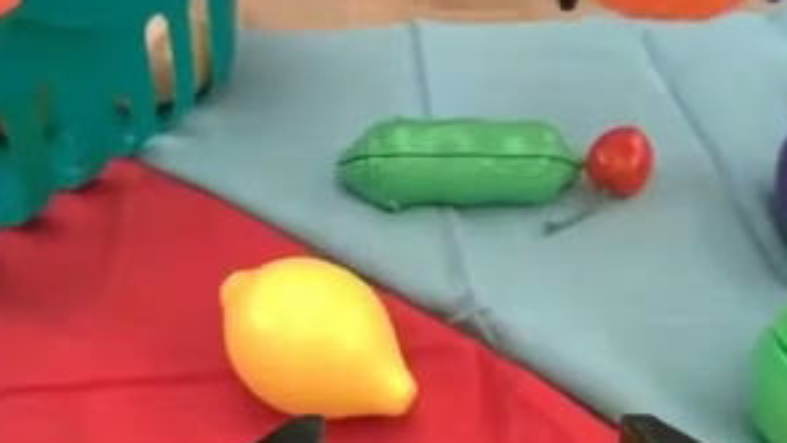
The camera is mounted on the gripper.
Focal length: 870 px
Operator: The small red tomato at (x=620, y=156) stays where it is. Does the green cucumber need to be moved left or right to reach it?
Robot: right
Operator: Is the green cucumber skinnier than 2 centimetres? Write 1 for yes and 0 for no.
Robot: 0
